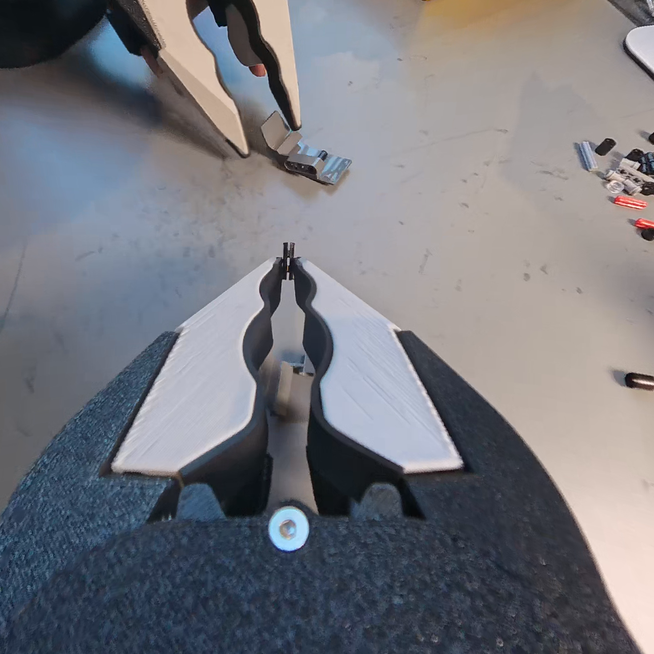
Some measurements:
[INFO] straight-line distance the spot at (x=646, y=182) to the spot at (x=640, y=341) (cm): 11.1
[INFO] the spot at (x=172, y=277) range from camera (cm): 18.2
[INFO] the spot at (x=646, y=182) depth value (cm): 23.5
